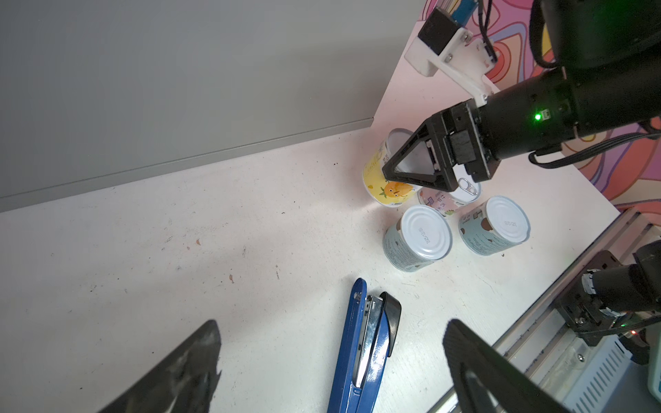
[INFO] 3D dist the surface at (x=293, y=103) to the surface at (x=378, y=288): 274mm
[INFO] camera depth of the surface at (x=378, y=288): 326mm
[INFO] measured depth of the surface at (x=553, y=216): 467mm
[INFO] more distant of the surface at (x=293, y=103) / the surface at (x=295, y=163): The surface at (x=295, y=163)
[INFO] the surface at (x=529, y=214) distance from viewpoint: 454mm
[INFO] the surface at (x=424, y=396) depth: 279mm
